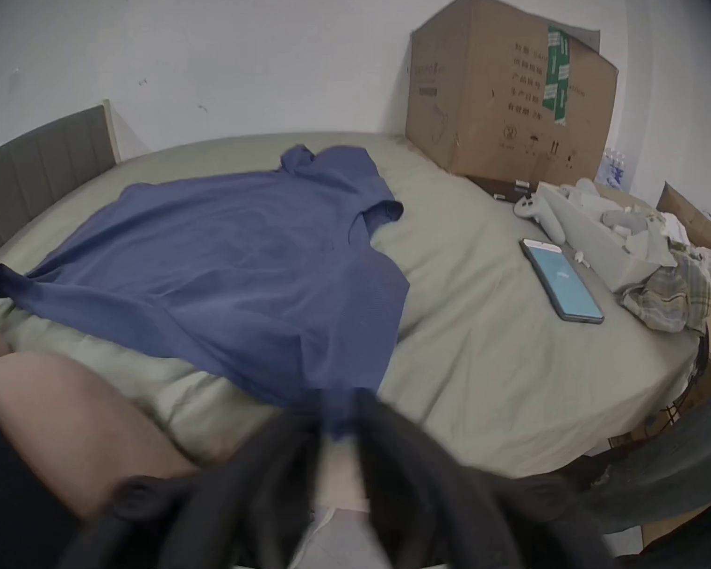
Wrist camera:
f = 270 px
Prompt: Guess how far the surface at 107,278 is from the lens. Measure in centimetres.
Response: 22.3

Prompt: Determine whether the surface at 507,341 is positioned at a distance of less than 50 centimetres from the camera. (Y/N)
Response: Y.

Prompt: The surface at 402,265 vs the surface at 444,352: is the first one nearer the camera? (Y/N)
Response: N.

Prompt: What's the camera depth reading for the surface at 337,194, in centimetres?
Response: 41.2

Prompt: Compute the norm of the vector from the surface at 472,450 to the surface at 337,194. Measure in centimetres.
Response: 38.5

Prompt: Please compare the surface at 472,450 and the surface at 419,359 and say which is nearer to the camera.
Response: surface at 472,450

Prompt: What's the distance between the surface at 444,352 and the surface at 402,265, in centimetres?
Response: 11.8

